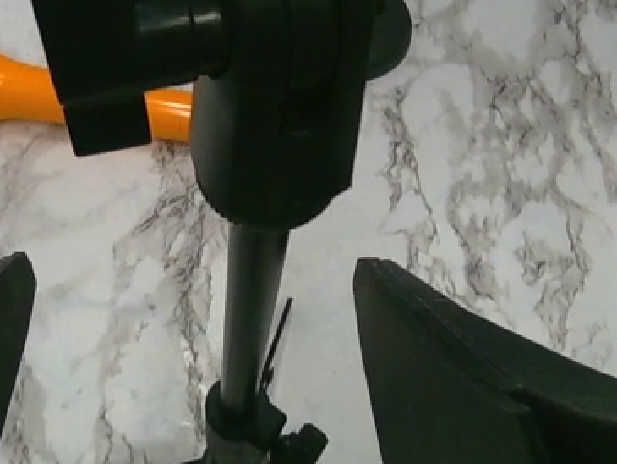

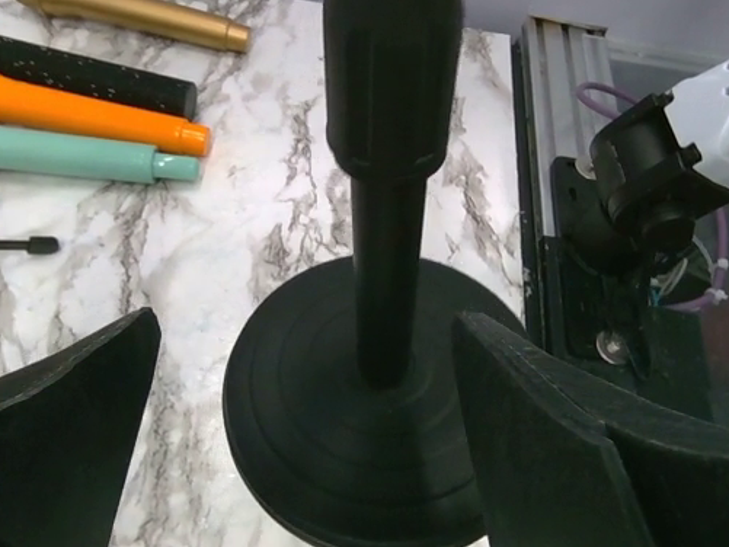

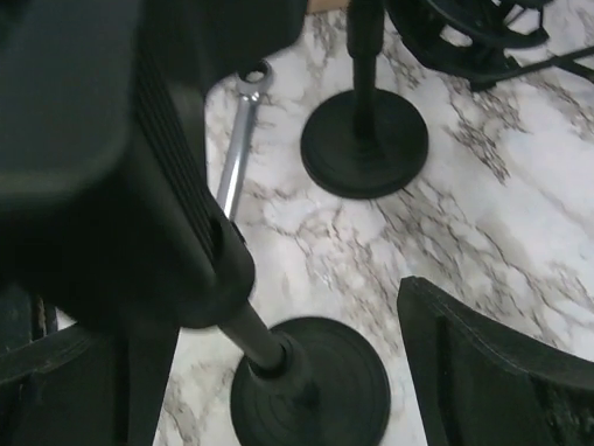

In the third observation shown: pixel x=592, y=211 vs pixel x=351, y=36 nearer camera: pixel x=351, y=36
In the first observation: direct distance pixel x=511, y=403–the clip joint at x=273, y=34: 4.7 centimetres
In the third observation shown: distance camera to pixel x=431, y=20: 23.3 centimetres
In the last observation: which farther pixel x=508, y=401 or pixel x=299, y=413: pixel x=299, y=413
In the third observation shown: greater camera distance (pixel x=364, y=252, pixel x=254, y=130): pixel x=254, y=130
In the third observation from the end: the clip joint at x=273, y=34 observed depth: 6.3 centimetres
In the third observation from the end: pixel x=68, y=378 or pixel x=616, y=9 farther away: pixel x=616, y=9
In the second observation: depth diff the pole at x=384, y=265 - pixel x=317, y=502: -3.0 centimetres
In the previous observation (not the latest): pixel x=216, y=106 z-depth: 52.3 centimetres
